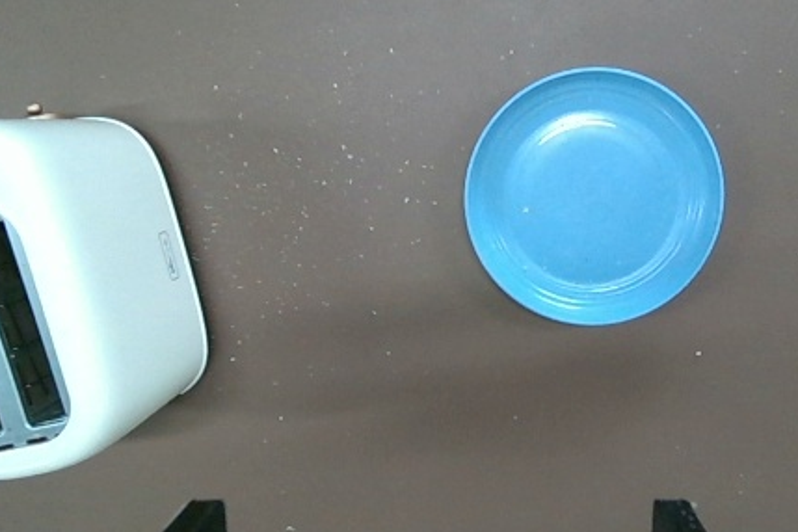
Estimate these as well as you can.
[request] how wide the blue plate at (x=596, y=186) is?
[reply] 19.6 cm.
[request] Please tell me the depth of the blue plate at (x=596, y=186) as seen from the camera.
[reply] 56.4 cm.
